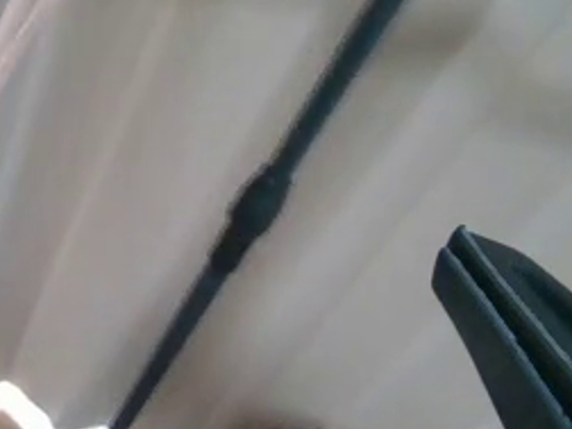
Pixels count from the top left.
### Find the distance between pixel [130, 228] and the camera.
Approx. 34 inches

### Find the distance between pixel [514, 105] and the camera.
Approx. 31 inches

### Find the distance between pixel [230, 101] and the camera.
Approx. 30 inches

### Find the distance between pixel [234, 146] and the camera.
Approx. 31 inches

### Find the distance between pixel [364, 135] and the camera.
Approx. 31 inches

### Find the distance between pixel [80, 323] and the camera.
Approx. 38 inches

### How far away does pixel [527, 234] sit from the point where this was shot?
Approx. 35 inches

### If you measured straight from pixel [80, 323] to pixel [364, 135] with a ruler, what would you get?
Approx. 18 inches

